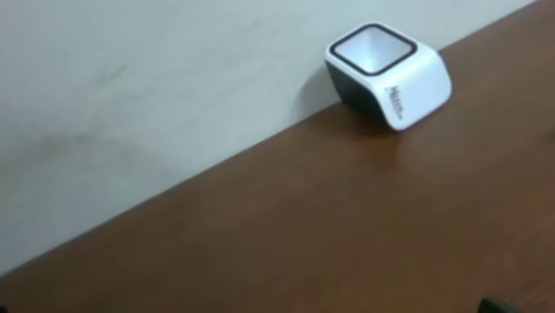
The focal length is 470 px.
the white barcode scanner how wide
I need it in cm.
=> 10.1 cm
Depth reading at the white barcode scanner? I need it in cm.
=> 50.9 cm
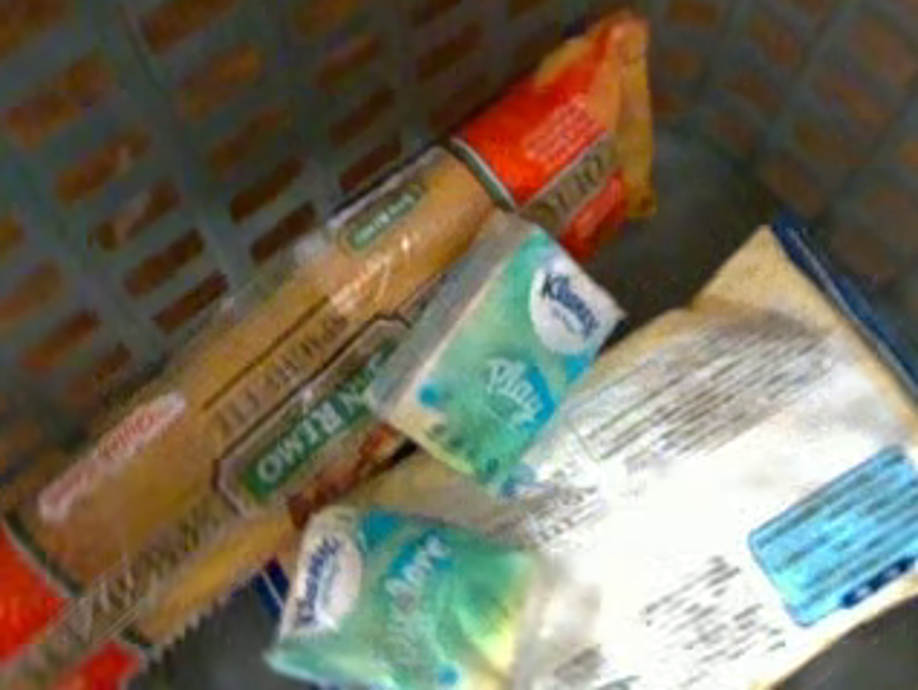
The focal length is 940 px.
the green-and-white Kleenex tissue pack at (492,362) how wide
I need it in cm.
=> 5.0 cm
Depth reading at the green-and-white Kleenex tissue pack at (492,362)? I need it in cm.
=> 28.7 cm
